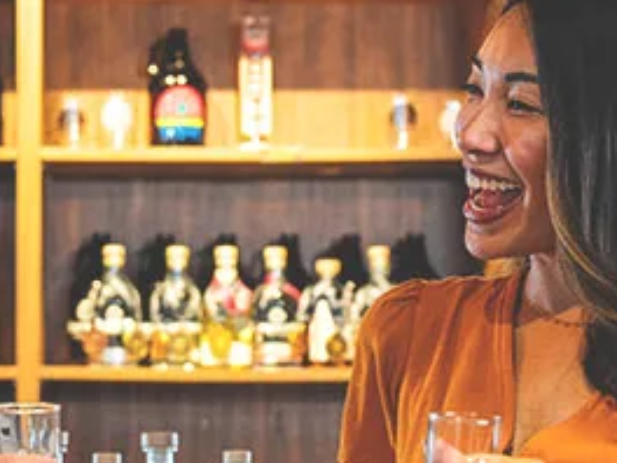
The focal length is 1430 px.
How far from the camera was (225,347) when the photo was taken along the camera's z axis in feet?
10.6

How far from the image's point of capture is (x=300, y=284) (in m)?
3.36

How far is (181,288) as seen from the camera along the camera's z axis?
127 inches

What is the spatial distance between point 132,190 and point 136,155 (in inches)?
11.8

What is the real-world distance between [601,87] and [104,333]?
2018mm

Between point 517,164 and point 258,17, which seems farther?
point 258,17

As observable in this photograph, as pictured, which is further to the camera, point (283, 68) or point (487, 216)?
point (283, 68)

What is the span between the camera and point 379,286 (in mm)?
3277

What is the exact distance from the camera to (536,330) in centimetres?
134

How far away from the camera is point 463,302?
1390mm

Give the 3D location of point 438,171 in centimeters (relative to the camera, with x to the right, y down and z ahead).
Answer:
(29, -13, 333)

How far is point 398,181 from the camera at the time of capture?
11.2ft

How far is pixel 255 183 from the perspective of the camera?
3390 mm

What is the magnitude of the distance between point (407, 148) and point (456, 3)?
0.44 meters

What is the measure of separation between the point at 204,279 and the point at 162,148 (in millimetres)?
385

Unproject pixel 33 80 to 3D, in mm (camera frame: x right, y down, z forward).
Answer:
(-581, -320, 3028)

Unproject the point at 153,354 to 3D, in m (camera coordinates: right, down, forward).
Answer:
(-0.34, 0.27, 3.14)

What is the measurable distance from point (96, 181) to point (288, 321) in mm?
577

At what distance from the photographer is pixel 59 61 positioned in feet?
11.0

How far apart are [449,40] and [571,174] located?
7.23ft

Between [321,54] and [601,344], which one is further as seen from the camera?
[321,54]
